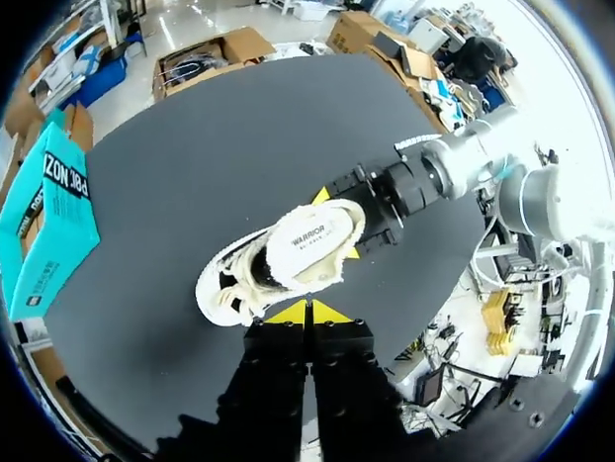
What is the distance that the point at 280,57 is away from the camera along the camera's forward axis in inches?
38.76

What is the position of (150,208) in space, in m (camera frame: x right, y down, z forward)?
(-0.251, -0.035, 0.264)

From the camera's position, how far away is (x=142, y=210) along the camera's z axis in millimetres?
260

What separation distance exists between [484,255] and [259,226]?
5.154 feet

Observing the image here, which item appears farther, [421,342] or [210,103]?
[421,342]

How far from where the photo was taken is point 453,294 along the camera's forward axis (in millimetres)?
1323

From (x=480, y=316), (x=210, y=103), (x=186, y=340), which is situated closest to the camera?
(x=186, y=340)

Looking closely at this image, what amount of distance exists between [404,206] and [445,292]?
0.286 meters

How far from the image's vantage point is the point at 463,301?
4.428 feet

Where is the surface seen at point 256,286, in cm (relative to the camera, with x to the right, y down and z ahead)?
(-5.5, 6.0, 21.5)

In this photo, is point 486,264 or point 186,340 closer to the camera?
point 186,340

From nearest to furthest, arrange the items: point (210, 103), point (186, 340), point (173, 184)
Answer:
point (186, 340), point (173, 184), point (210, 103)

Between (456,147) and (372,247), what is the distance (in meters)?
0.191

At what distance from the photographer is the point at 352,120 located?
0.389 m

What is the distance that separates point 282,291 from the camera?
0.218 metres

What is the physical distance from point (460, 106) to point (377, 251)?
1.223 metres

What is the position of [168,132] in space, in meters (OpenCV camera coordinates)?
(-0.256, -0.179, 0.290)

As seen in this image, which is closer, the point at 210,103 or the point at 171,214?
the point at 171,214

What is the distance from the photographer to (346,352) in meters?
0.072

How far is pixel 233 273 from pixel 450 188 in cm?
29.0

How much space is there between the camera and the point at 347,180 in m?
0.302

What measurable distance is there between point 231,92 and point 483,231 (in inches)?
29.02

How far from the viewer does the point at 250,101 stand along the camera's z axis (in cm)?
34.0
